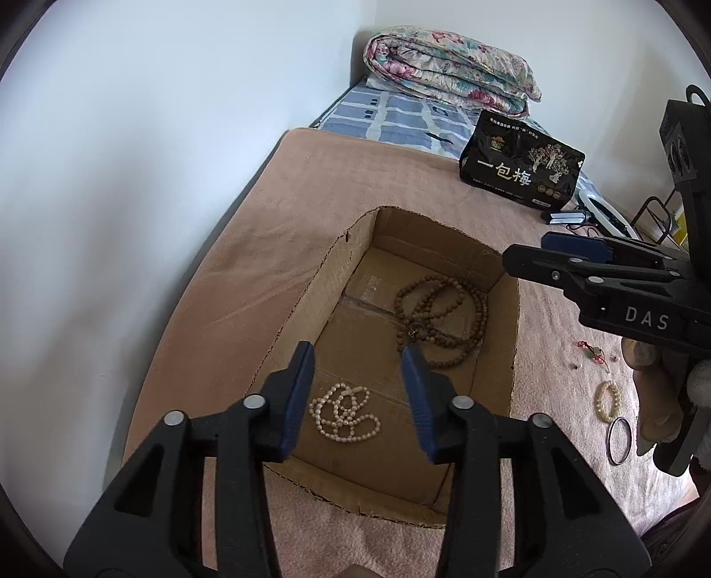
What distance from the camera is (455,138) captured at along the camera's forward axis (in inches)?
24.49

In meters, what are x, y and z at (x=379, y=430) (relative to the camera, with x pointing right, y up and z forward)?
(0.019, -0.124, 0.202)

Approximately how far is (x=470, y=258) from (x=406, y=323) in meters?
0.102

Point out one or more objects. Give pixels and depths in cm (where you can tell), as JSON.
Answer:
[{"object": "folded floral quilt", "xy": [449, 67], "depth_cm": 77.5}, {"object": "red string charm", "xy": [593, 350]}, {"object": "cream bead bracelet", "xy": [608, 400]}, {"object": "dark bangle", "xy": [619, 440]}, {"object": "blue checked sheet", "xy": [400, 120], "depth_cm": 67.4}, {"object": "open cardboard box", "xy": [498, 378], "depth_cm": 20.0}]

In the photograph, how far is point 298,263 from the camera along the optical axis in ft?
0.995

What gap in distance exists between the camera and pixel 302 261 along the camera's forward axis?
0.306 m

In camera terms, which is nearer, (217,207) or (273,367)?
(273,367)

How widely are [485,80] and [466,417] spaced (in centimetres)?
118.7

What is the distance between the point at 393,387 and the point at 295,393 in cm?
16.5

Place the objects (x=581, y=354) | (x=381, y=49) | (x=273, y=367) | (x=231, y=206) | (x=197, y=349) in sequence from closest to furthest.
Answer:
(x=273, y=367)
(x=197, y=349)
(x=581, y=354)
(x=231, y=206)
(x=381, y=49)

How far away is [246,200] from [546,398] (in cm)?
45.9

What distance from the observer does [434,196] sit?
0.421 meters

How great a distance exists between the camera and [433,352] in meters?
0.251

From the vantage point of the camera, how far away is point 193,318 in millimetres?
243

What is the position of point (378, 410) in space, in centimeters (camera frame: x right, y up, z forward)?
(1.8, -10.9, 21.3)

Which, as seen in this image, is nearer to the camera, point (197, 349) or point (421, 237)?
point (197, 349)

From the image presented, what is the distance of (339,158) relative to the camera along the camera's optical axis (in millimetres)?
451

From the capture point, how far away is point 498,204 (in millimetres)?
440
